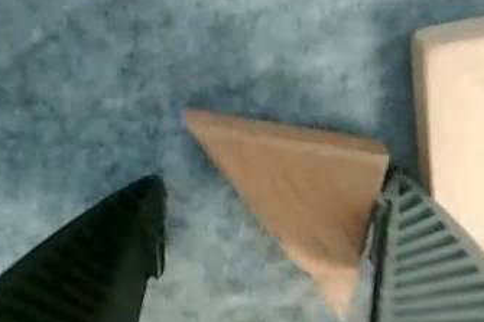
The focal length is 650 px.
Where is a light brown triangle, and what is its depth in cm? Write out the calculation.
Position in the image: (309, 184)
Edges: (258, 217), (357, 137)
Apparent span = sqrt((357 - 258)**2 + (217 - 137)**2) = 127 px
Physical span ~ 2.3 cm
Distance = focal length * physical span / apparent span = 650 * 2.3 / 127 = 11.8 cm
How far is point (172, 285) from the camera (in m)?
0.131
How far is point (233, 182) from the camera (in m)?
0.115
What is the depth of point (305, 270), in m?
0.121
